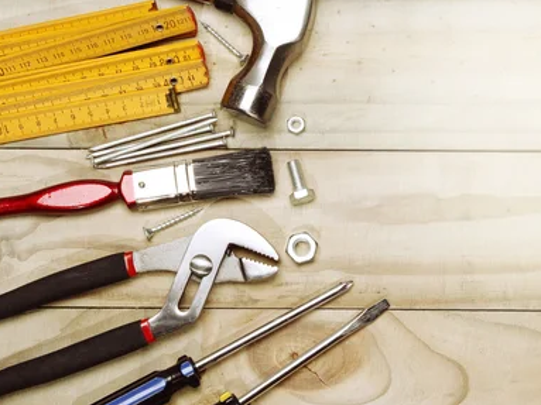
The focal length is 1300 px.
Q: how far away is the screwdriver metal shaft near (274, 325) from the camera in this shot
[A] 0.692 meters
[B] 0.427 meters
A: [A]
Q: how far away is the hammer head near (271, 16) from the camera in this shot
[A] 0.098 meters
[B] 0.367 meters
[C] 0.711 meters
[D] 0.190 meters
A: [C]
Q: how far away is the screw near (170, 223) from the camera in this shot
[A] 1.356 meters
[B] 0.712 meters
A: [B]
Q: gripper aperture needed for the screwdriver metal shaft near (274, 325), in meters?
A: 0.005 meters
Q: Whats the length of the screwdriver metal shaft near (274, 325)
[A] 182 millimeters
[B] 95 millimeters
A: [B]
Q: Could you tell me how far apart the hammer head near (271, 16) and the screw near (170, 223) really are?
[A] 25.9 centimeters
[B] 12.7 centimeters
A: [B]
